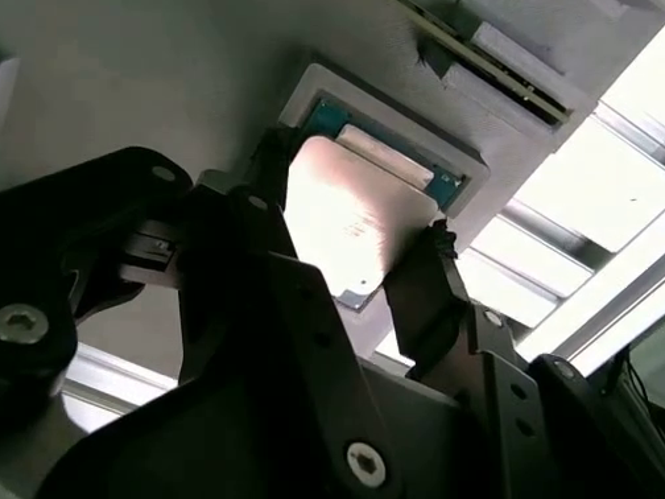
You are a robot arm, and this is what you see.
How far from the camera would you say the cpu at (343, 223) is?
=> 14.4 cm.
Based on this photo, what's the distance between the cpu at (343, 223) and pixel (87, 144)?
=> 7.8 cm.
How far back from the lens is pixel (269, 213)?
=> 10.8 cm.
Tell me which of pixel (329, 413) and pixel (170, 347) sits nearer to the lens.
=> Pixel (329, 413).
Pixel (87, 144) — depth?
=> 14.9 cm.
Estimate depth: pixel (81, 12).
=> 12.9 cm.
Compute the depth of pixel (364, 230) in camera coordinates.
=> 14.6 cm.
